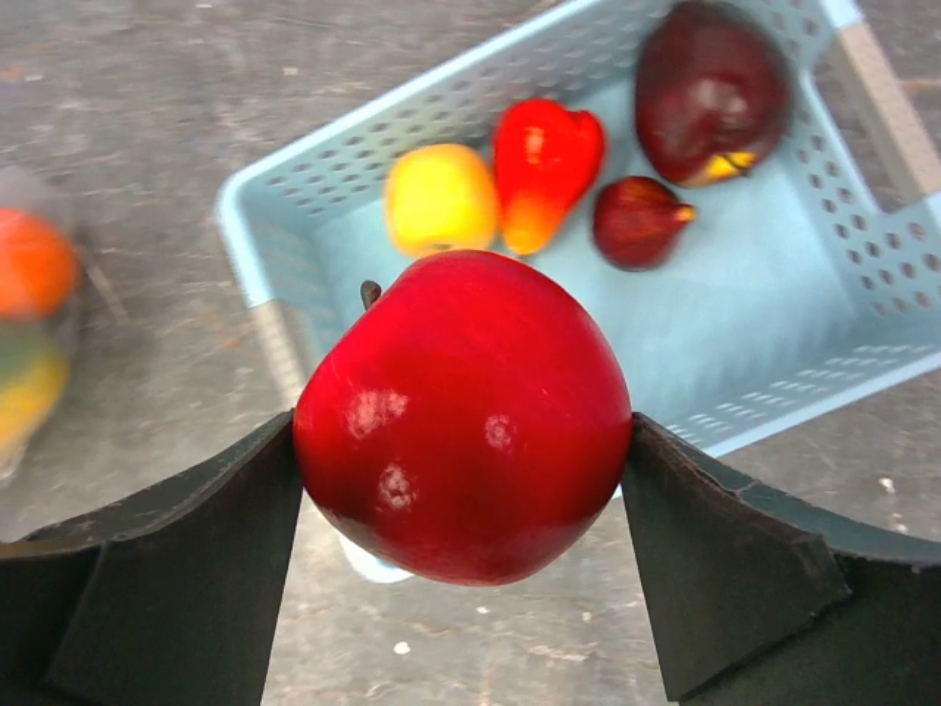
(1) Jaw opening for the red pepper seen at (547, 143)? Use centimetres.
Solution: Approximately 5.1 cm.
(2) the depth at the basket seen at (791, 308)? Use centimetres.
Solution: Somewhere near 31.3 cm.
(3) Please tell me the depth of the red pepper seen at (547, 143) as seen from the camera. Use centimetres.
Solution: Depth: 28.0 cm.
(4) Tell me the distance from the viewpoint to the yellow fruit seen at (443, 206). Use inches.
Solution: Around 11.3 in.
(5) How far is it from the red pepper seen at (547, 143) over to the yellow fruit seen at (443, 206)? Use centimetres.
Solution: They're about 6.0 cm apart.
